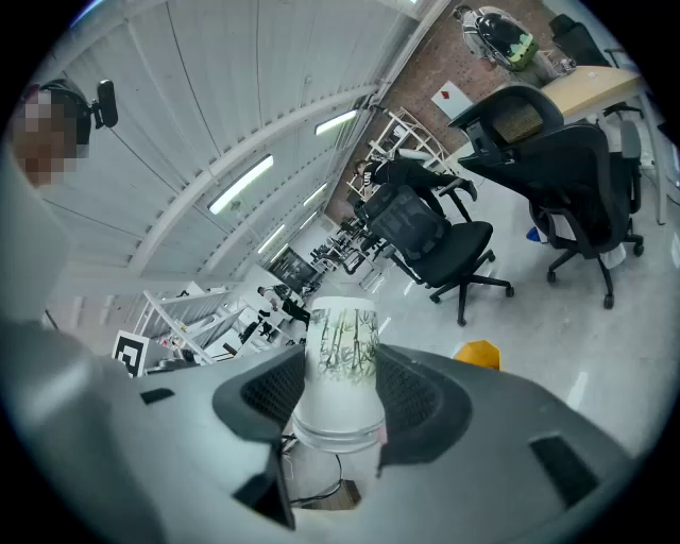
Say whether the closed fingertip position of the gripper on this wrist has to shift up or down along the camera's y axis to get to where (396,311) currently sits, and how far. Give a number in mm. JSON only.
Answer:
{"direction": "down", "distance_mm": 398}

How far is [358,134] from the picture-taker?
3869 millimetres

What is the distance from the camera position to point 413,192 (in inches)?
48.90

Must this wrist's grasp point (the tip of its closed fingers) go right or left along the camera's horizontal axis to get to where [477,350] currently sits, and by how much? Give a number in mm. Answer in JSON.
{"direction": "right", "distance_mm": 665}

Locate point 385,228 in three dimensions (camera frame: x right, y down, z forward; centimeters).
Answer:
(39.8, -37.0, 136.4)

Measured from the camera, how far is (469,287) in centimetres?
108.9

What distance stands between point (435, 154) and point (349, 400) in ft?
13.940

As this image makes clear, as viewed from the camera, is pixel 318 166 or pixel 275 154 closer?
pixel 275 154

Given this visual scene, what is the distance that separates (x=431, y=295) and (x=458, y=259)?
1.892 feet

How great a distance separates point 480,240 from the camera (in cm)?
70.3

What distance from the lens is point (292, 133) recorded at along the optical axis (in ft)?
7.452

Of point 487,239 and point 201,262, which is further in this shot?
point 201,262

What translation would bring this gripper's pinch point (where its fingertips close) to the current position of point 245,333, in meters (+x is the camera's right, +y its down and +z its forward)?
(-1.476, 0.931, 2.115)

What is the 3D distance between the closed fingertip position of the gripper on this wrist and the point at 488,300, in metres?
1.301

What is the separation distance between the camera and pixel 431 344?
1042 millimetres

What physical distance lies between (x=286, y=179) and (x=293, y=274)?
10.438 feet

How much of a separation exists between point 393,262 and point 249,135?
292.5 cm

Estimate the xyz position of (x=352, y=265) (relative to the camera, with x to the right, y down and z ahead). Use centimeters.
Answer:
(20.6, -9.6, 273.2)

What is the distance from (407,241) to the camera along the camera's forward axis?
1293 mm

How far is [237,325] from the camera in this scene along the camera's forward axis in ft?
8.819

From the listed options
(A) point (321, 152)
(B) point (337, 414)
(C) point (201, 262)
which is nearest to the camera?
(B) point (337, 414)

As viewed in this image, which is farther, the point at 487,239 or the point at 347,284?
the point at 347,284

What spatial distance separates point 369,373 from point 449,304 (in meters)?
1.394

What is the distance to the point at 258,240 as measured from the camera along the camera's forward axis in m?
4.713

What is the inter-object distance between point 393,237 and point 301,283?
4739mm

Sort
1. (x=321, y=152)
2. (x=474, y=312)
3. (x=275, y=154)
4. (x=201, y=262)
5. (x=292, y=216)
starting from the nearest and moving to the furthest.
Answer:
(x=474, y=312) < (x=275, y=154) < (x=201, y=262) < (x=321, y=152) < (x=292, y=216)

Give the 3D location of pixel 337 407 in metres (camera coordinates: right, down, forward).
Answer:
(-0.002, 0.087, 0.084)
